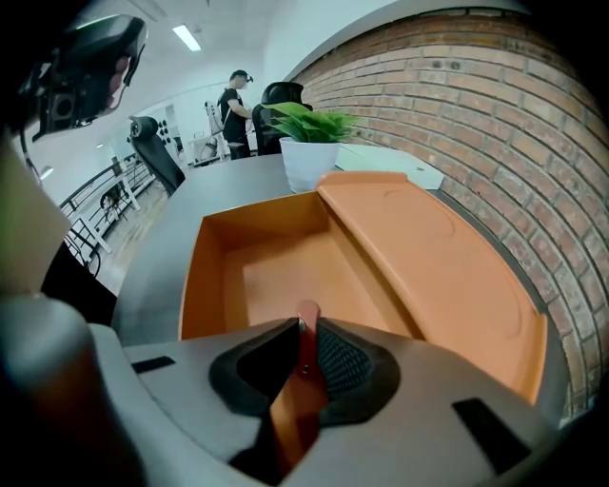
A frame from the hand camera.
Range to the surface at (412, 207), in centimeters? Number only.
12.8
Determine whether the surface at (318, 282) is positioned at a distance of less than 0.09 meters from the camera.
no
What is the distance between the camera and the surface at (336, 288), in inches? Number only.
5.6
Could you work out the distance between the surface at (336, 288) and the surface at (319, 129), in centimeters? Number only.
22.2
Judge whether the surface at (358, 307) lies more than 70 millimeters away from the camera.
yes
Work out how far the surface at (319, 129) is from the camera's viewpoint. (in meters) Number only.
0.180
